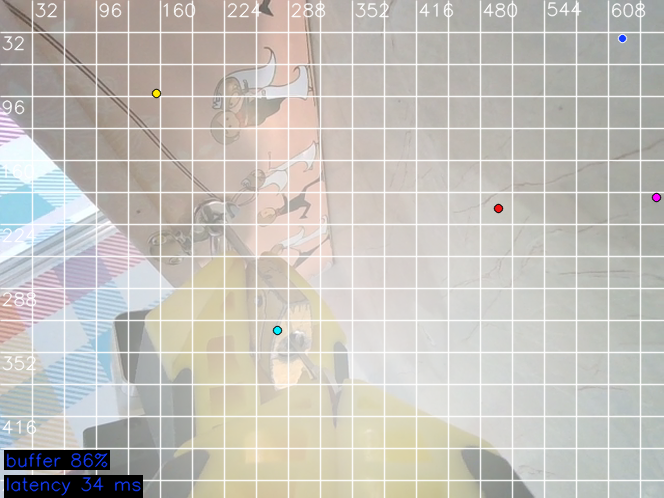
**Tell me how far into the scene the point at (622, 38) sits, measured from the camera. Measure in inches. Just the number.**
2.3

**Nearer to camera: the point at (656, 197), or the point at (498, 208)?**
point at (656, 197)

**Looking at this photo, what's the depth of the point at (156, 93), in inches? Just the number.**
4.7

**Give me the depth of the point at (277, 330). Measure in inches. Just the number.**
4.3

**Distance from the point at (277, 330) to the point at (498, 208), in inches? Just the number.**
2.6

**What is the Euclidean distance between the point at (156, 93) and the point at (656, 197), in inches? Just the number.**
4.9

